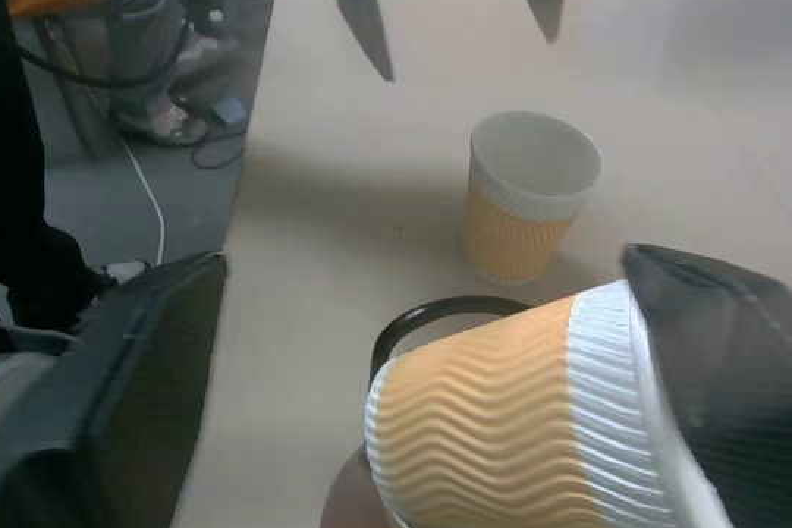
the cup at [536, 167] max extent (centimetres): 10.0
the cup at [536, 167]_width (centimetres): 5.9
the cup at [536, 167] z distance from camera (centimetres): 33.3
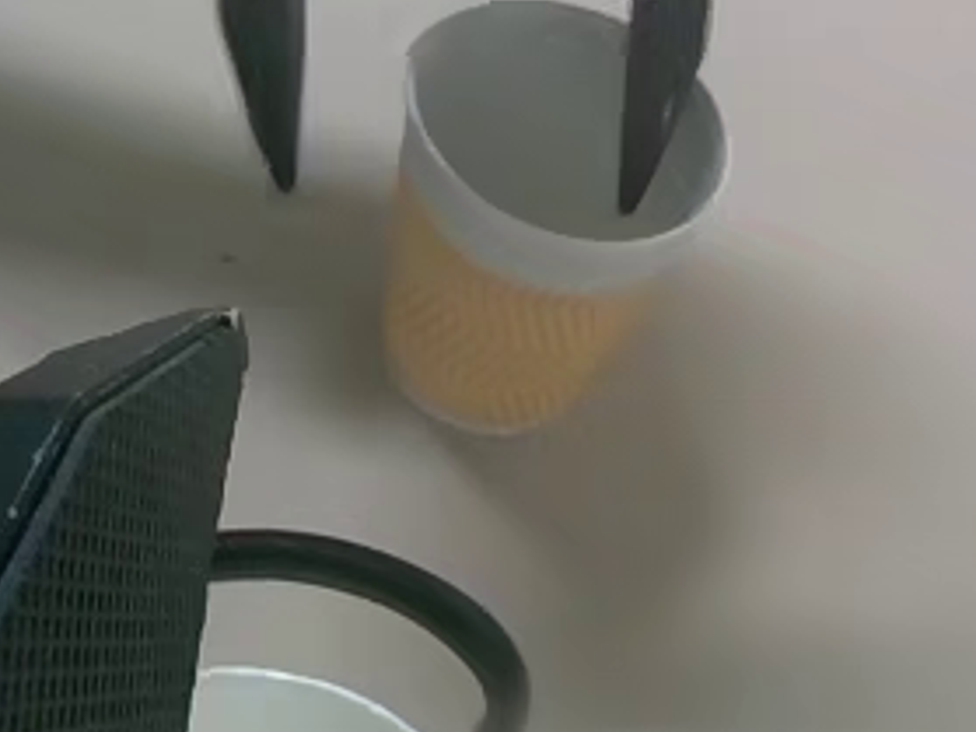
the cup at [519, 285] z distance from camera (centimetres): 28.8
